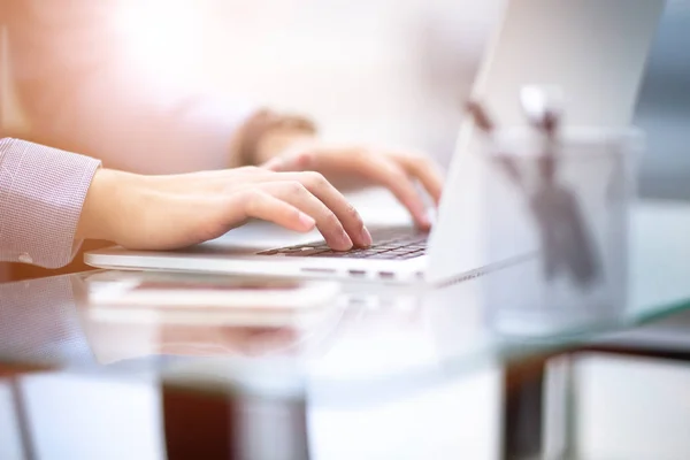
| camera range to the glass pen holder | 24 in |
| camera range to the laptop keyboard | 28 in |
| the glass pen holder width, estimated | 3 in |
